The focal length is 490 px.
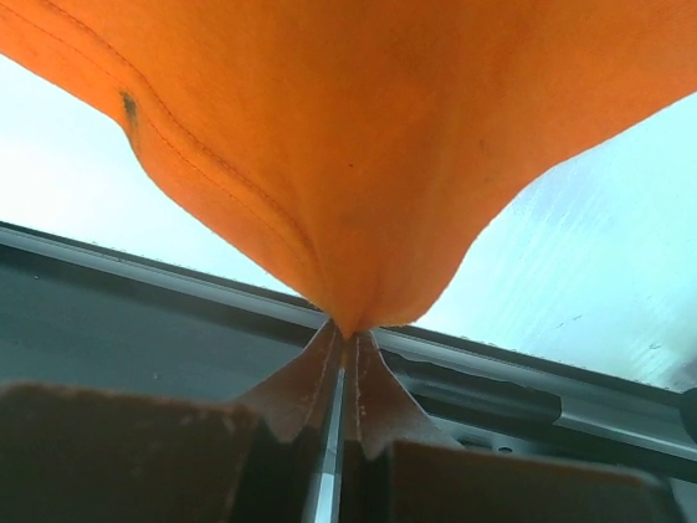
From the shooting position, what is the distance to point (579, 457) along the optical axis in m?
0.211

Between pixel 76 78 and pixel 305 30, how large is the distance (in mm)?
65

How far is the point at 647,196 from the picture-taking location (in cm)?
12.6

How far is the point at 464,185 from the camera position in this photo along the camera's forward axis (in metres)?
0.125

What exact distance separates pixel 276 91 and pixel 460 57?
43 mm

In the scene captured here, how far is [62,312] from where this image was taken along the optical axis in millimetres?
201

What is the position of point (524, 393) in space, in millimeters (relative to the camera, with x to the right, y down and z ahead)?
(75, 55, 201)

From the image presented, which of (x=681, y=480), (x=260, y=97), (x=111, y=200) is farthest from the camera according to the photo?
(x=681, y=480)

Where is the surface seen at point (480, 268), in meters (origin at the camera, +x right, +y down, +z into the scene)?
(0.043, 0.002, 0.154)

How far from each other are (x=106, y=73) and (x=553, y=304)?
149mm

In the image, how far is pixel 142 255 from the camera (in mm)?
177

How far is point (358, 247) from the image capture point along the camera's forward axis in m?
0.135

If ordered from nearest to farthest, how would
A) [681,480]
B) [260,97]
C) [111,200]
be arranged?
1. [260,97]
2. [111,200]
3. [681,480]

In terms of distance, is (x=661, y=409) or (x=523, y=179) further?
(x=661, y=409)

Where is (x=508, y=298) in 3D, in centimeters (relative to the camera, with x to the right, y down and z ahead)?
(5.4, 1.2, 16.2)

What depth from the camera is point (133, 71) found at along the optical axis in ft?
0.401

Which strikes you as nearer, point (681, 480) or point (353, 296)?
point (353, 296)

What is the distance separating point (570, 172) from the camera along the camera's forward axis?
0.124 meters

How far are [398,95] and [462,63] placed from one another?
0.051 feet

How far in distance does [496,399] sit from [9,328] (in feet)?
0.700

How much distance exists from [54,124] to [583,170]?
5.79 inches

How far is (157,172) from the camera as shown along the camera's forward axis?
0.137 meters
